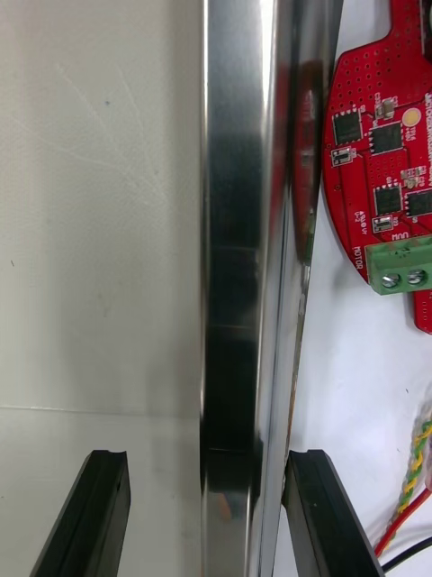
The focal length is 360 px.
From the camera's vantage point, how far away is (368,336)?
0.318 ft

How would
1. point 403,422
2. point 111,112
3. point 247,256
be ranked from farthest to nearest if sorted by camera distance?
point 403,422 → point 111,112 → point 247,256

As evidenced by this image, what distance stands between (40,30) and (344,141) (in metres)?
0.073

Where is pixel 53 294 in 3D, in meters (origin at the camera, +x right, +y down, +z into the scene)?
(-0.044, 0.002, 0.101)

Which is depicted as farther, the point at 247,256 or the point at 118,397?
the point at 118,397

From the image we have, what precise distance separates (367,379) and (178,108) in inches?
3.45

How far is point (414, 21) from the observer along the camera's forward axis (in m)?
0.069

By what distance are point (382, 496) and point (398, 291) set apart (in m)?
0.080

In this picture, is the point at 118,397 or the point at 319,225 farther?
the point at 118,397

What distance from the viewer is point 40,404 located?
0.115 meters

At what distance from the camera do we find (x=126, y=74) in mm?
81

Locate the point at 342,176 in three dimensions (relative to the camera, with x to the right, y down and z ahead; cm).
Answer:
(3.1, -2.6, 8.2)

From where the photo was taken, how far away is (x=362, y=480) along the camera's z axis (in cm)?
11.3

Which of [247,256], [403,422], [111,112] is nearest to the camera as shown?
[247,256]

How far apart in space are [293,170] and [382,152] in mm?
27

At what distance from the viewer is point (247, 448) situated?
7.4cm

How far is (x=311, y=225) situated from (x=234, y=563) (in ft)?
0.270

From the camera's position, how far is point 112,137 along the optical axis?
3.38 inches

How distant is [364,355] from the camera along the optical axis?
9.9 centimetres

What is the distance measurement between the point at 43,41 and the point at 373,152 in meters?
0.079

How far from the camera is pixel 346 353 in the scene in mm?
99

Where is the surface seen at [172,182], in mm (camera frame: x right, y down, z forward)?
(-9, -26, 88)

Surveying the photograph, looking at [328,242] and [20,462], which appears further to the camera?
[20,462]
